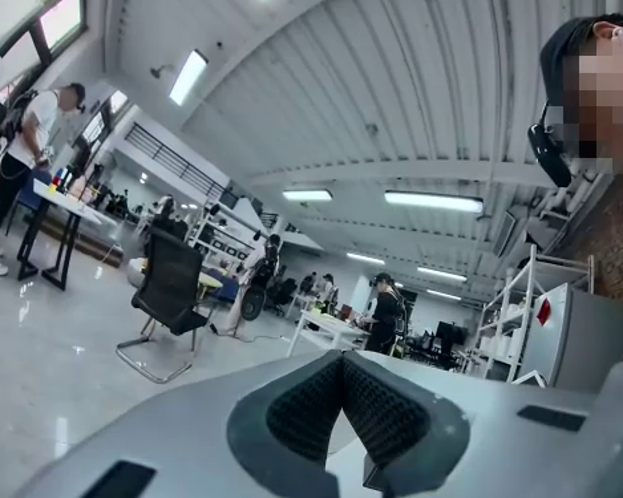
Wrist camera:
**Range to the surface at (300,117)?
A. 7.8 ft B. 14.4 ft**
A

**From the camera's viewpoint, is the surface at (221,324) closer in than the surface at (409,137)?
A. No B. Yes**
A

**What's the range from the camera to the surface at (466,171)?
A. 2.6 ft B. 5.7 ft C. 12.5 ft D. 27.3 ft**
B

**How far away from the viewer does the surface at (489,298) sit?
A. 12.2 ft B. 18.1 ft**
A

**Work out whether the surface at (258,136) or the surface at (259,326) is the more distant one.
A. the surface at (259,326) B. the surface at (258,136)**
A

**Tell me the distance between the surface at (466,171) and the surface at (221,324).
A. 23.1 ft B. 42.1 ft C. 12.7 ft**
C

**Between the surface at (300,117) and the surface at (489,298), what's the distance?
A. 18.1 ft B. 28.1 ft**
A

